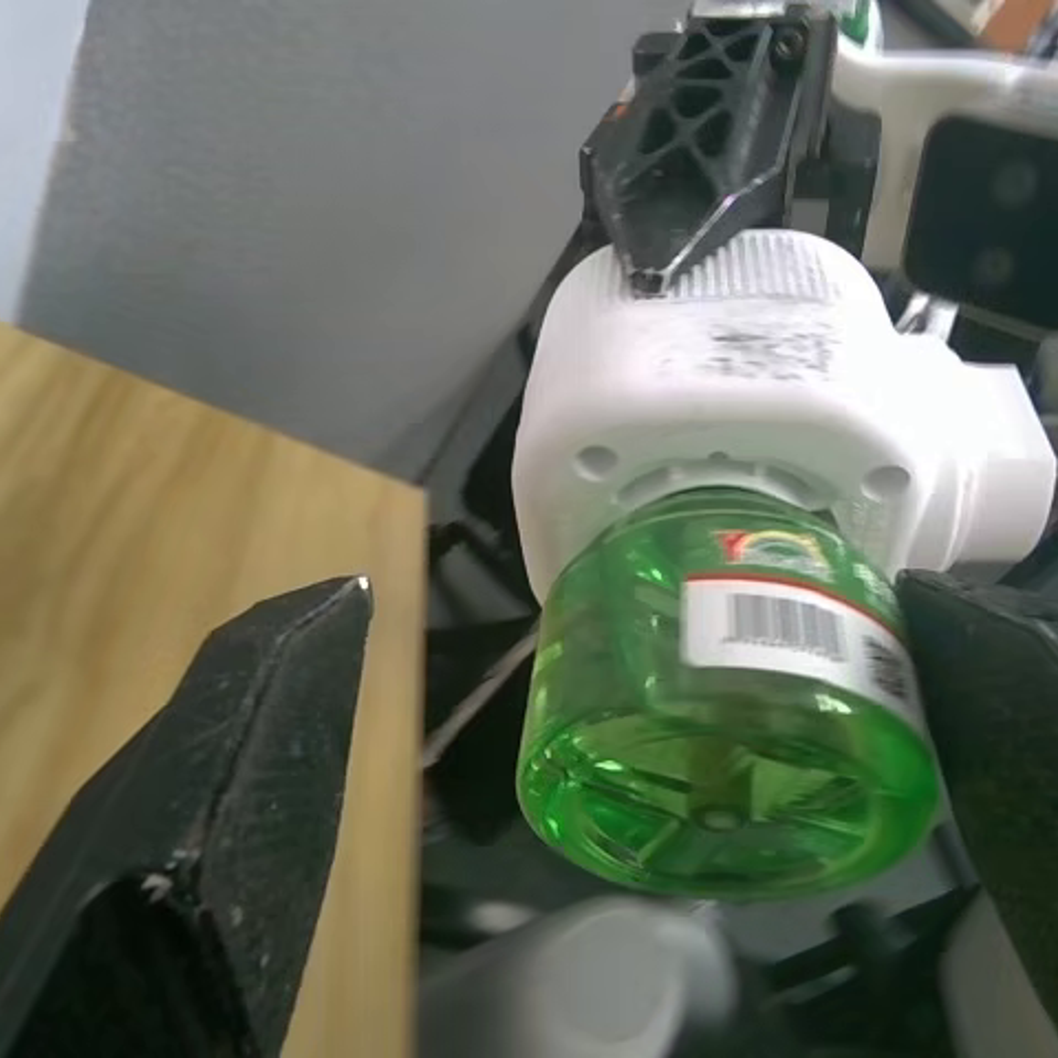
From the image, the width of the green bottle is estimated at 40 mm.
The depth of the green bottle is 81 mm.
